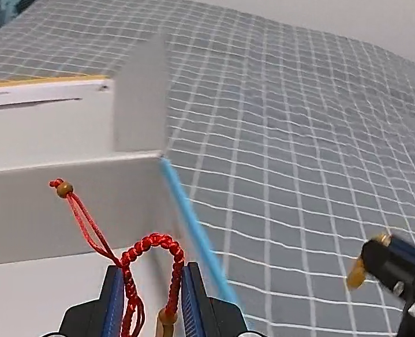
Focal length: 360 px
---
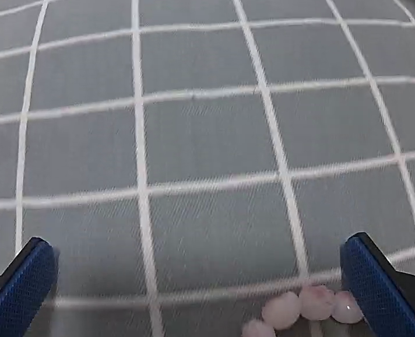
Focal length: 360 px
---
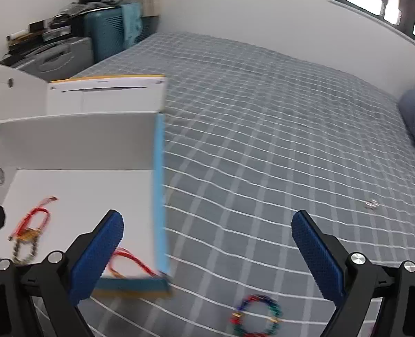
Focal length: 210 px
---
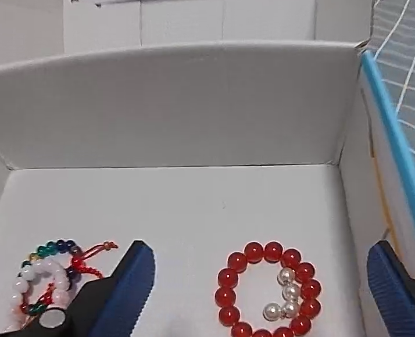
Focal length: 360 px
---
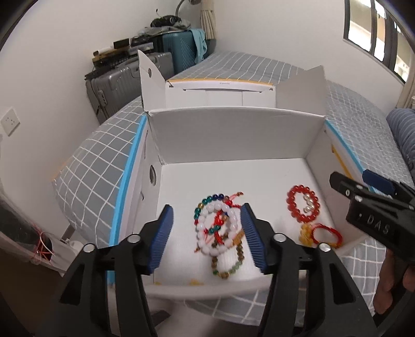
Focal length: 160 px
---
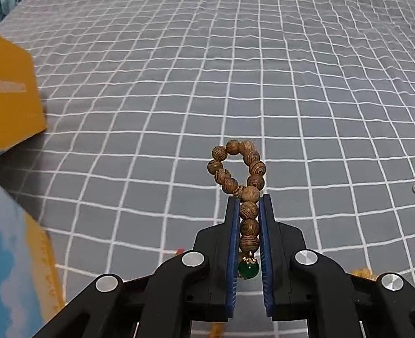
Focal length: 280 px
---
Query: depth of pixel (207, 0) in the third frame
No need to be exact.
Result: roughly 94 cm
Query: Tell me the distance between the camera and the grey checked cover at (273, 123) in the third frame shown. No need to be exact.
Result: roughly 57 cm
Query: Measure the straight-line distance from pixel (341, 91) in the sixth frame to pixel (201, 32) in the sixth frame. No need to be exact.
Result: roughly 30 cm
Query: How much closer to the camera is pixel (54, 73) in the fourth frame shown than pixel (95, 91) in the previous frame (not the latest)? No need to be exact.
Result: 28 cm
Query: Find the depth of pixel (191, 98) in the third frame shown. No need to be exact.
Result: roughly 63 cm
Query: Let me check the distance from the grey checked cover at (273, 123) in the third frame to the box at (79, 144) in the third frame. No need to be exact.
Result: roughly 48 cm
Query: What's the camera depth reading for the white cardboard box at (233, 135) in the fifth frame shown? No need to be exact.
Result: roughly 27 cm
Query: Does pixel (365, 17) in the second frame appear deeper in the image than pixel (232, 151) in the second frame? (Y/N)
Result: Y
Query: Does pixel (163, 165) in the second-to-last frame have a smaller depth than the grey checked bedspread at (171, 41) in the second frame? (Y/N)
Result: N
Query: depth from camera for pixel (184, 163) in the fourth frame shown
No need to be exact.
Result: roughly 31 cm
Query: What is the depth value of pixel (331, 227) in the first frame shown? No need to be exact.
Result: roughly 47 cm
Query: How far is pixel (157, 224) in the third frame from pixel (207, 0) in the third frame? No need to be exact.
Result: roughly 125 cm
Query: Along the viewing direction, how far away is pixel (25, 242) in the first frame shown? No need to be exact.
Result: roughly 31 cm
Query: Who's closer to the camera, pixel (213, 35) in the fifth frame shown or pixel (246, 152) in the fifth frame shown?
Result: pixel (246, 152) in the fifth frame shown
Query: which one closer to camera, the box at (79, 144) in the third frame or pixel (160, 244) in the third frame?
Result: pixel (160, 244) in the third frame
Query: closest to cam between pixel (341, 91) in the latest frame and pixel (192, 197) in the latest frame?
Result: pixel (192, 197) in the latest frame
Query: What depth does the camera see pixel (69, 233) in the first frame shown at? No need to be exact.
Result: roughly 32 cm
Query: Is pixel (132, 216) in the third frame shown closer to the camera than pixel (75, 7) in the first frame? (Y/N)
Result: Y
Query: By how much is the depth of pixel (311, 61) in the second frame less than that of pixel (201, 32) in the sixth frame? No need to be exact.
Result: 36 cm
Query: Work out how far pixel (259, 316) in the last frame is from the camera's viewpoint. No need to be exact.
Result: roughly 21 cm
